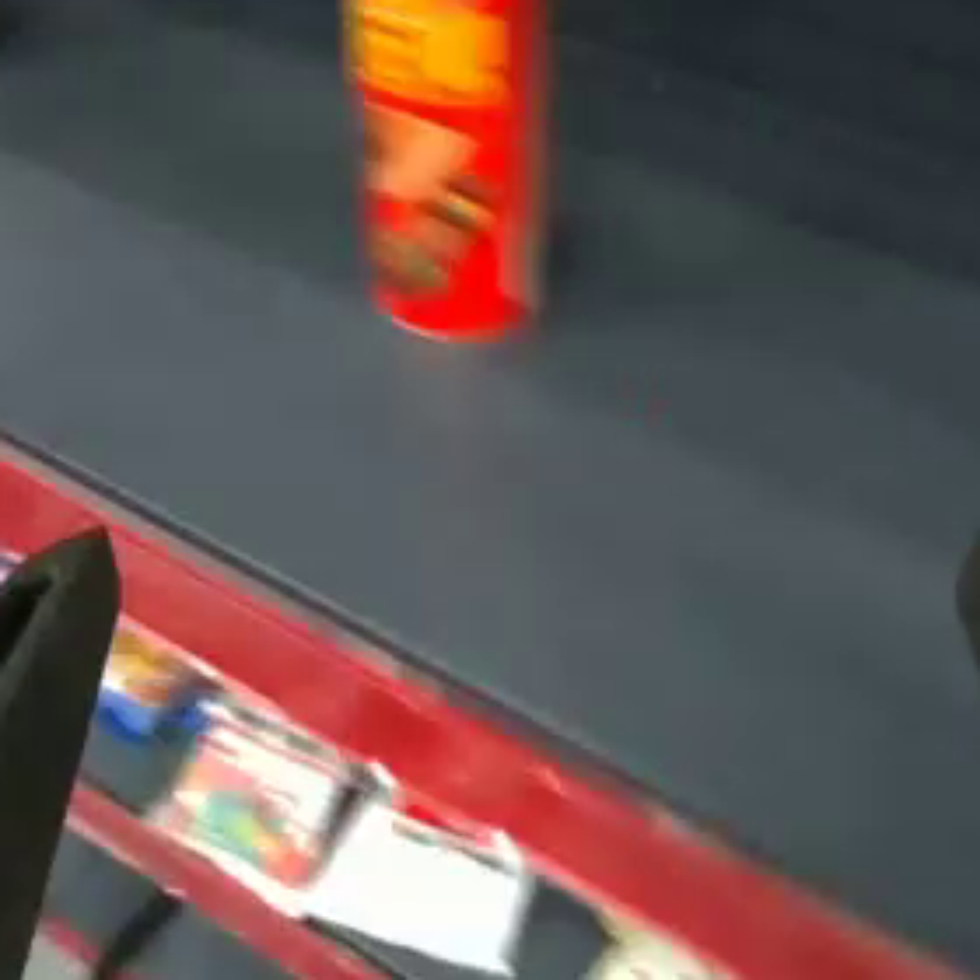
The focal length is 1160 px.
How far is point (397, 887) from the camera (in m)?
0.76
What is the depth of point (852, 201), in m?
0.51
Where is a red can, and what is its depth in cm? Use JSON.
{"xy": [442, 33], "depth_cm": 36.6}
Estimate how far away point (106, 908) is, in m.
1.21
